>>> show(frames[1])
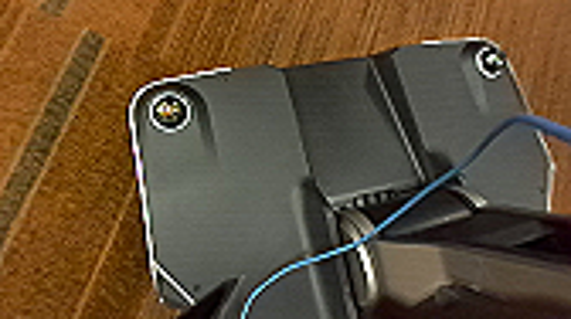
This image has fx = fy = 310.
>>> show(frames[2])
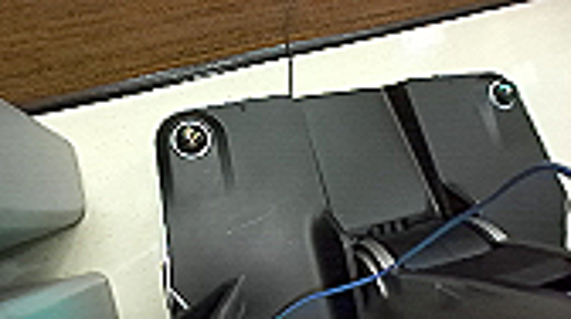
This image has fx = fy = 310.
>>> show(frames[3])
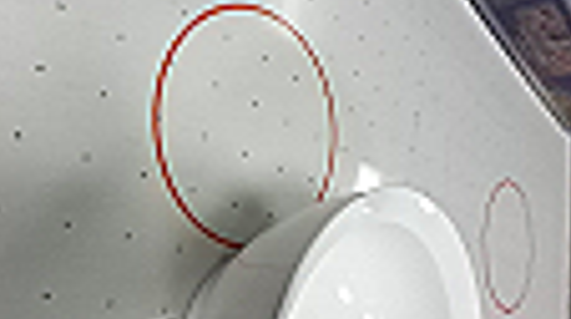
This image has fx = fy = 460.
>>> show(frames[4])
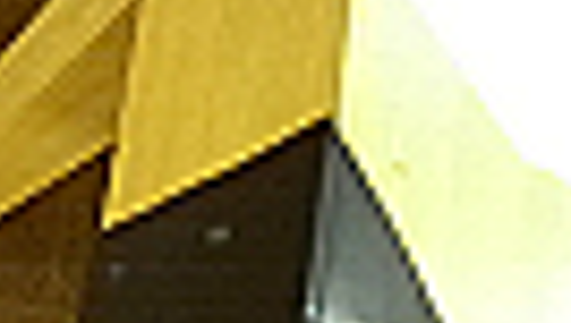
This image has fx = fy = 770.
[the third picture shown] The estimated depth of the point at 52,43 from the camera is 157 millimetres.
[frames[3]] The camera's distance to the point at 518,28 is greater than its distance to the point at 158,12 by 261 millimetres.
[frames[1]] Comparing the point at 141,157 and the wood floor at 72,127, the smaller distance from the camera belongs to the point at 141,157.
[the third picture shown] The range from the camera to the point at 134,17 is 180 millimetres.
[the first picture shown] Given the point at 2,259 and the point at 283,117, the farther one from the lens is the point at 2,259.
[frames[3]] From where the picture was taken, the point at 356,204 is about 166 millimetres away.
